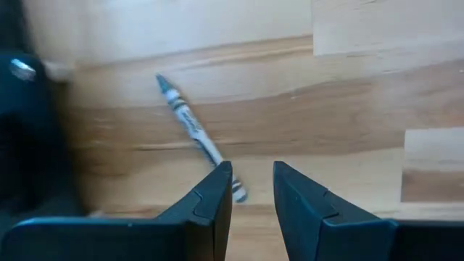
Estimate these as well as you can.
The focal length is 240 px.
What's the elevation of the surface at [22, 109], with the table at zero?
2.5 centimetres.
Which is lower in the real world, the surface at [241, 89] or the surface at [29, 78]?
The surface at [241, 89].
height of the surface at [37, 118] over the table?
2.1 centimetres.
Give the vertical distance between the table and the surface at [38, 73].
2.2 centimetres.
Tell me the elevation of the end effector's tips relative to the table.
3.8 centimetres.
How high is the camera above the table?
14.1 centimetres.
